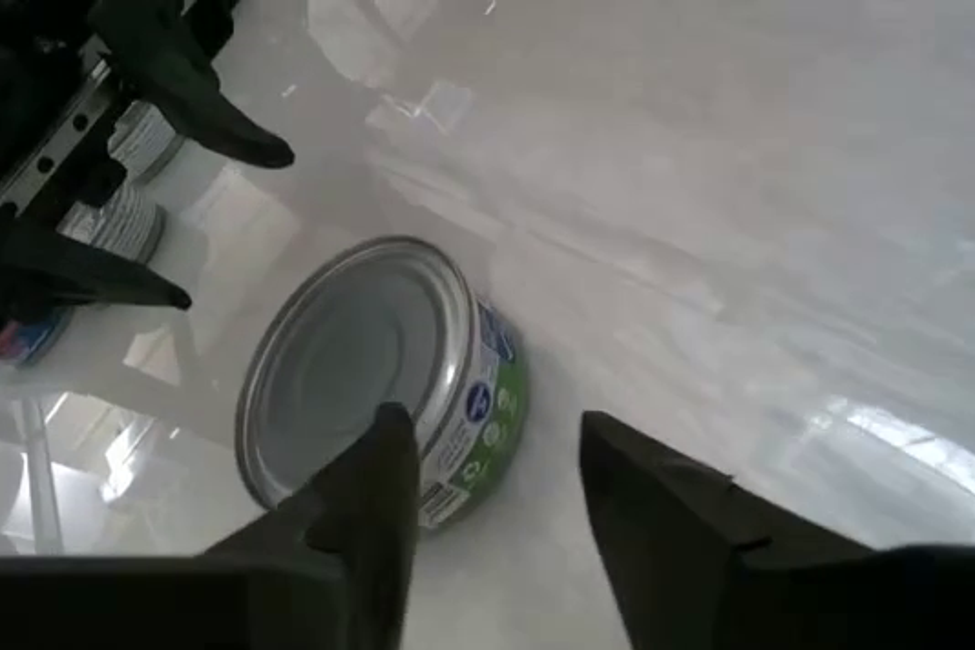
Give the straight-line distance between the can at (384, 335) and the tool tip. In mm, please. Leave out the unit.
55

